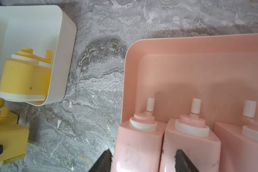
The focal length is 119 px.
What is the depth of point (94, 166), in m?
0.076
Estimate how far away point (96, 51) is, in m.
0.246
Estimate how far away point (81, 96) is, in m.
0.250
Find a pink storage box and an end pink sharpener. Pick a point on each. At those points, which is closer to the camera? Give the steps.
Pink storage box: pixel (219, 58), depth ≈ 18.0 cm
End pink sharpener: pixel (136, 150), depth ≈ 12.6 cm
Depths: 12.6 < 18.0
Closer to the camera: end pink sharpener
